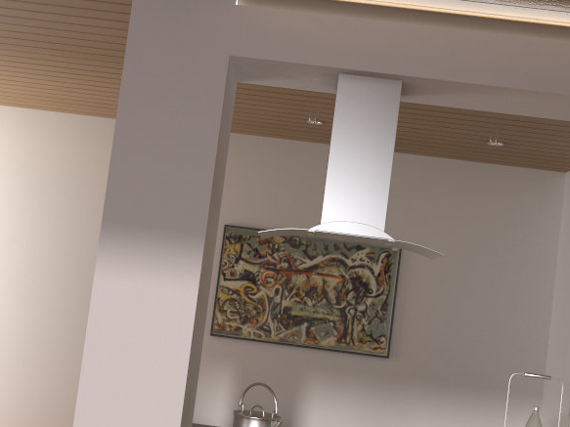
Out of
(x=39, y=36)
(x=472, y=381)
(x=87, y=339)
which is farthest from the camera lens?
(x=472, y=381)

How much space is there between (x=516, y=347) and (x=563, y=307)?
1.53ft

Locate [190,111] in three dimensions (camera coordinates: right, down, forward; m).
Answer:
(-0.36, -0.39, 3.33)

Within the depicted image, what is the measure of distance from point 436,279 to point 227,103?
3.13m

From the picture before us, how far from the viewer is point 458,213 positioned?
6214mm

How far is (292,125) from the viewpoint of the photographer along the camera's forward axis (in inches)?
228

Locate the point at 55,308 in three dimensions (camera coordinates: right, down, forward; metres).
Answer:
(-1.65, 0.68, 6.20)

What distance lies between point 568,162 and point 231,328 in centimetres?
258

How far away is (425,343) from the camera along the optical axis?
241 inches

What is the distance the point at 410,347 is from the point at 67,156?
2.82 metres

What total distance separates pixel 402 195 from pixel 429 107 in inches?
56.7

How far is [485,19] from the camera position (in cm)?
338

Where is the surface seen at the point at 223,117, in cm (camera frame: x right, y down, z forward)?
(-24, -37, 340)

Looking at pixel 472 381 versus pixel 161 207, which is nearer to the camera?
pixel 161 207

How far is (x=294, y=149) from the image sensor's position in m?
6.29

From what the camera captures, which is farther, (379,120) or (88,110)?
(88,110)

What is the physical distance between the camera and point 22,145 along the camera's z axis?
633 centimetres

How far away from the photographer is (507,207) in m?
6.21

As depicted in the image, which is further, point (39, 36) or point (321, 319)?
point (321, 319)

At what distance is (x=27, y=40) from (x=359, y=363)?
3.14m

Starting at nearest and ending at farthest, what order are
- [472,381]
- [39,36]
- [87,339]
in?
[87,339] → [39,36] → [472,381]

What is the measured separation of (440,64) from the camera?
3.33 meters

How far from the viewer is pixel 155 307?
3.25 meters
